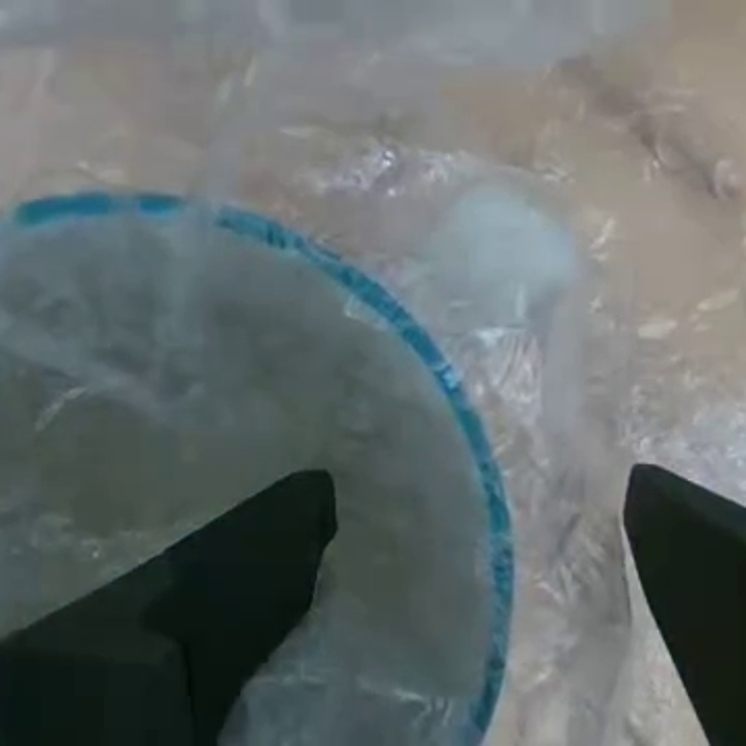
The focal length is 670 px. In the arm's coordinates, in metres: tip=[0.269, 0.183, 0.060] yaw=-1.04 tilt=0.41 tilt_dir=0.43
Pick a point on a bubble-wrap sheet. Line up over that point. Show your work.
Bubble-wrap sheet: pixel (450, 156)
Going straight down, the gripper lands at: (437, 456)
Offset right in the picture ≈ 0.004 m
Offset up in the picture ≈ 0.084 m
Picture right, in the arm's axes = (cos(yaw), sin(yaw)) = (cos(-1.04), sin(-1.04)) = (0.506, -0.862)
Picture up, in the arm's axes = (-sin(yaw), cos(yaw)) = (0.862, 0.506)
Move = offset right × picture right + offset up × picture up = 0.004 × (0.506, -0.862) + 0.084 × (0.862, 0.506) = (0.074, 0.039) m
Goal = tip + move = (0.269, 0.183) + (0.074, 0.039) = (0.343, 0.222) m
Distance to move = √(0.074² + 0.039²) = 0.084 m
Lined up to begin with (within 0.02 m)? 0.084 ≥ 0.02, so no
